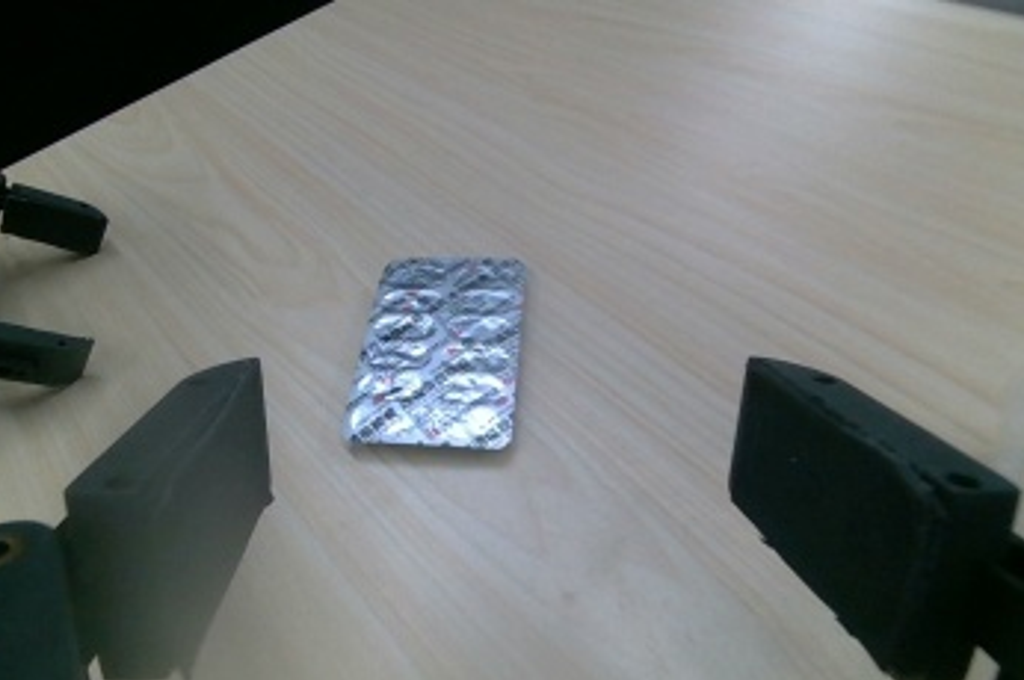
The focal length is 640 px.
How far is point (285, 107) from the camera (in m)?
0.37
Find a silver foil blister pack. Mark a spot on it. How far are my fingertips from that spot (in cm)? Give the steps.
Where the fingertips would meet: pixel (493, 403), depth ≈ 11.2 cm
Silver foil blister pack: pixel (436, 362), depth ≈ 22.6 cm
Forward = object depth - fingertip depth = 22.6 - 11.2 = 11.4 cm
Right of the fingertips ≈ -1.1 cm
Down from the fingertips ≈ -0.6 cm
Straight-line distance = sqrt(forward^2 + right^2 + down^2) = sqrt(11.4^2 + (-1.1)^2 + (-0.6)^2) = 11.5 cm
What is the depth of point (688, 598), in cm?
17.5
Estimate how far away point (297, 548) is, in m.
0.20
